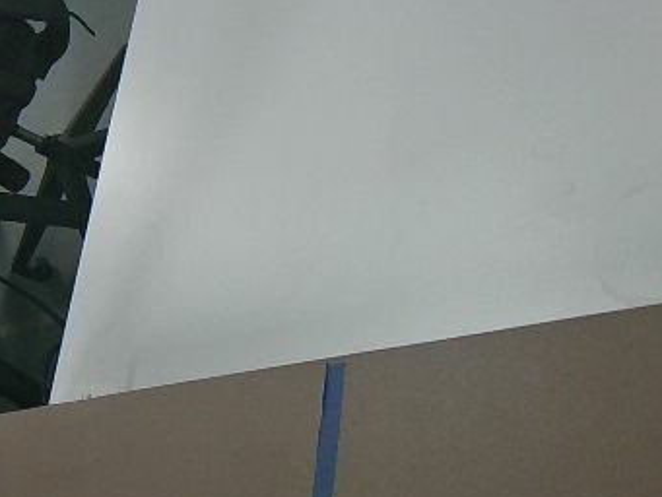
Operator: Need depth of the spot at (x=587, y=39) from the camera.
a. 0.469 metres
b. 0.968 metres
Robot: a.
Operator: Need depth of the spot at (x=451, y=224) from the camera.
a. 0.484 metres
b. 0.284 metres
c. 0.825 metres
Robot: a.
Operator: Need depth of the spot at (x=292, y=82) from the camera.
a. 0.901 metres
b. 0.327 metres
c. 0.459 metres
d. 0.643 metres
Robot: d.
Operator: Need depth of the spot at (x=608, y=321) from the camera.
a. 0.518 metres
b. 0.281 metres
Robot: b.
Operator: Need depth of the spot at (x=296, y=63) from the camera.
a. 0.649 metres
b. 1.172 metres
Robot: a.
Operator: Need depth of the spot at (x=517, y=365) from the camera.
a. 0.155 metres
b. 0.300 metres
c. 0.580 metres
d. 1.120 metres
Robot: b.
